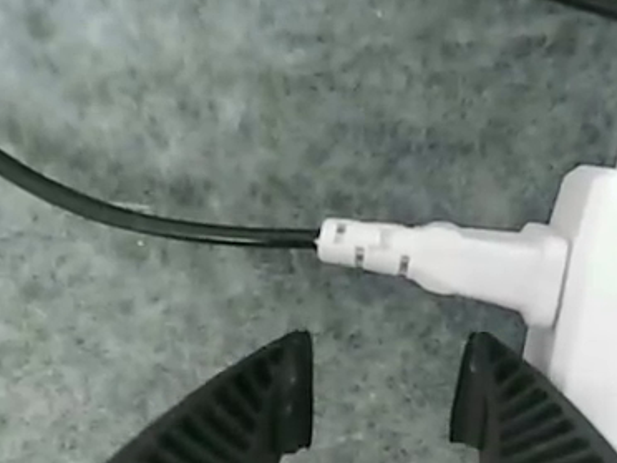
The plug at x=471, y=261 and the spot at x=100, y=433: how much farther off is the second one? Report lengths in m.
0.028 m.

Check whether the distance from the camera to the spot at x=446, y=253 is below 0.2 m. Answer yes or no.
Yes.

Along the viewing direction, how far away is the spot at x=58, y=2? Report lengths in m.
0.131 m.

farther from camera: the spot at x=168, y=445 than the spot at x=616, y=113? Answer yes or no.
No.

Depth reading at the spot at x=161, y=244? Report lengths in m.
0.139 m.

